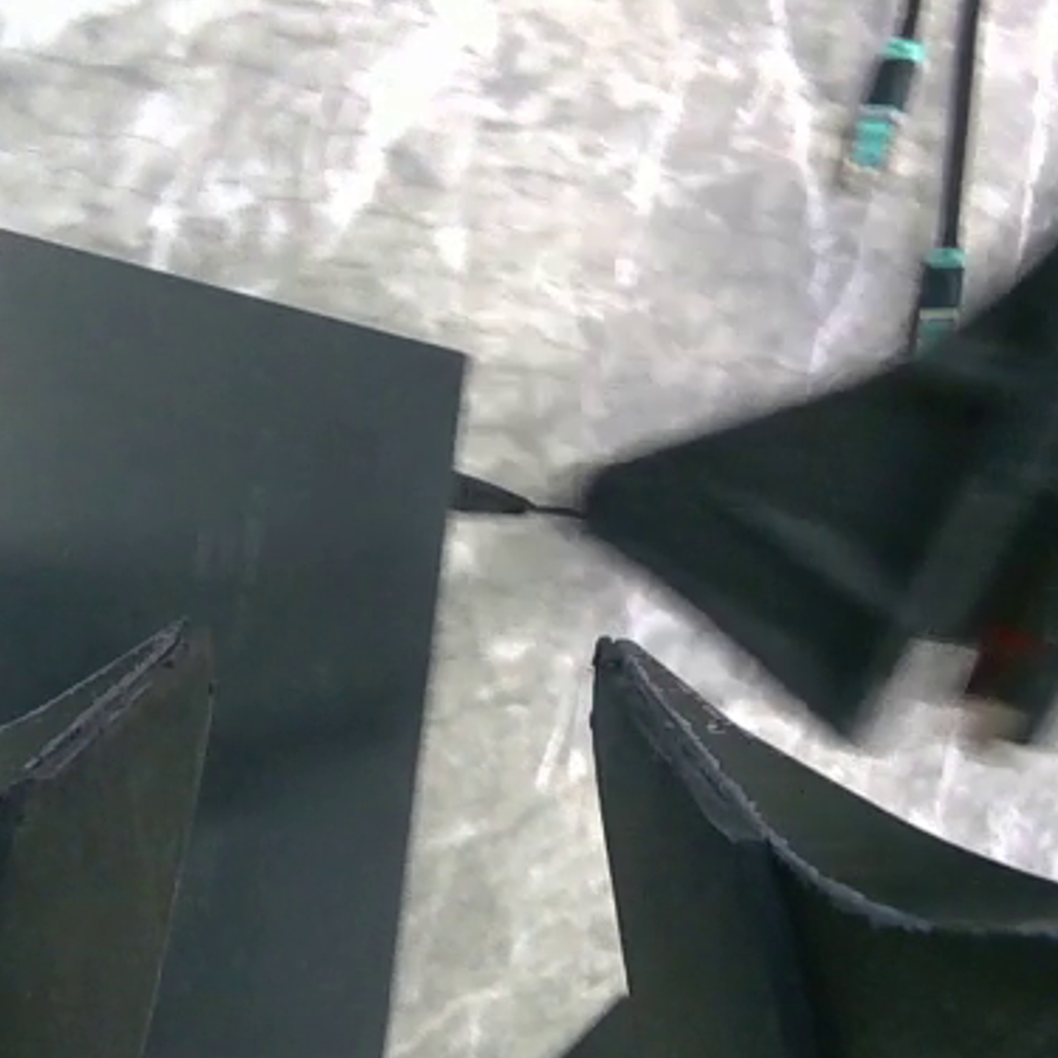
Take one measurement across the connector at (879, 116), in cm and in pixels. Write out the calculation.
True size ≈ 4.0 cm
Edge pixels: (859, 174), (906, 41)
Apparent size = √((906 − 859)² + (174 − 41)²) = 141 px
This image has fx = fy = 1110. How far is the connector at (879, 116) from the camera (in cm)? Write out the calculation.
Depth = focal length × true size / apparent size = 1110 × 4.0 / 141 = 31.5 cm
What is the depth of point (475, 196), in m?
0.271
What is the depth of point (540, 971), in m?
0.277
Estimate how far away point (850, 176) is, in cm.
34.1
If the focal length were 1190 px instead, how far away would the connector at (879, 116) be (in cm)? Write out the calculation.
Depth = focal length × true size / apparent size = 1190 × 4.0 / 141 = 33.8 cm
